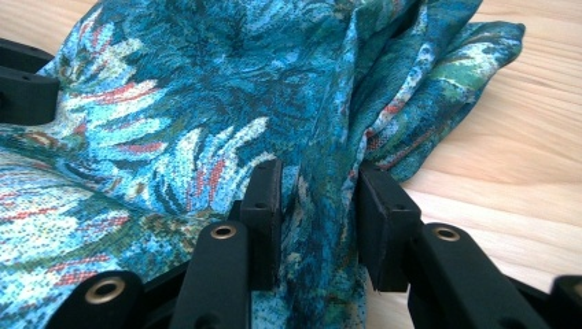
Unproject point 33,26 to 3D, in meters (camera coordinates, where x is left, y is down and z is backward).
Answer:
(0.171, -0.092, -0.198)

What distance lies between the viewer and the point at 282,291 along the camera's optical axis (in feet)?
0.256

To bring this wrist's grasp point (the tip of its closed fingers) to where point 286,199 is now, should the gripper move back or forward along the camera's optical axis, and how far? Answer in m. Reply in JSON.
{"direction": "back", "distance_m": 0.020}

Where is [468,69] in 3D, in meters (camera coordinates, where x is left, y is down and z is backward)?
(-0.057, -0.030, -0.095)

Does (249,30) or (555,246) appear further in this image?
(249,30)

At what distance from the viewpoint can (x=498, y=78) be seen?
145mm

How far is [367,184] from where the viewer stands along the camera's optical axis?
0.079 meters

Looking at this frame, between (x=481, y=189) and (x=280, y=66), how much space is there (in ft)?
0.316

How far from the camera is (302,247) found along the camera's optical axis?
0.082 m

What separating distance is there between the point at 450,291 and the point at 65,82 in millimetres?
163

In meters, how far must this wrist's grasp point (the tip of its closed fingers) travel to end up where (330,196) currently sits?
0.033

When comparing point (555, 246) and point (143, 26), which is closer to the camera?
point (555, 246)

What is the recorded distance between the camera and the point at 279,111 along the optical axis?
11.1cm

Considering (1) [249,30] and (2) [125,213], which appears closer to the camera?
(2) [125,213]

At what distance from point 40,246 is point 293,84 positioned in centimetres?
9.5

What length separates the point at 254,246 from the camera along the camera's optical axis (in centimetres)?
7.2

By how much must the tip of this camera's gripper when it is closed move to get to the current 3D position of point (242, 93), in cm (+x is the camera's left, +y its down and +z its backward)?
(2.8, -3.5, -0.9)

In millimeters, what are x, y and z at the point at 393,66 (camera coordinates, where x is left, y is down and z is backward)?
(-34, -32, -98)

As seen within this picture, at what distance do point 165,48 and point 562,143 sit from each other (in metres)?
0.176

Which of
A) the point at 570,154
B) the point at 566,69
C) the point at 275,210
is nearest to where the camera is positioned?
the point at 275,210

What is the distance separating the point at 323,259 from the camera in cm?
7.7

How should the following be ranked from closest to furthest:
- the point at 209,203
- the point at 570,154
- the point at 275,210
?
the point at 275,210 < the point at 209,203 < the point at 570,154

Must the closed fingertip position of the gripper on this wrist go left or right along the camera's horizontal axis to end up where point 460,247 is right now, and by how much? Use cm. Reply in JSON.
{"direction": "right", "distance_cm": 2.6}

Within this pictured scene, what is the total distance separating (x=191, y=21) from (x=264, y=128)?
2.70 inches

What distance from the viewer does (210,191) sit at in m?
0.094

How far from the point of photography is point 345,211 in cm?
8.1

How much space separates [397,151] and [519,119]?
78 mm
